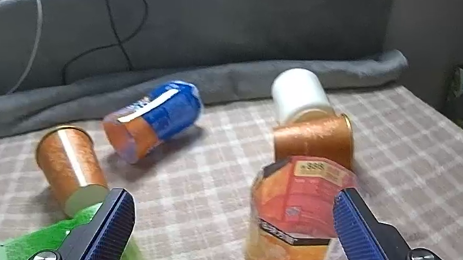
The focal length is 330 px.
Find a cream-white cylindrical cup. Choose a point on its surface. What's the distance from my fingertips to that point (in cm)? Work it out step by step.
Where the fingertips would meet: at (233, 192), depth ≈ 13.1 cm
Cream-white cylindrical cup: at (300, 100), depth ≈ 38.8 cm
Ahead = object depth − fingertip depth = 38.8 − 13.1 = 25.7 cm
Right of the fingertips ≈ 8.0 cm
Down from the fingertips ≈ -4.4 cm
Total distance = √(ahead² + right² + down²) = √(25.7² + 8.0² + (-4.4)²) = 27.3 cm
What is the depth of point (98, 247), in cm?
8.5
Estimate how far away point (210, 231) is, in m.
0.29
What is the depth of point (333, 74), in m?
0.53
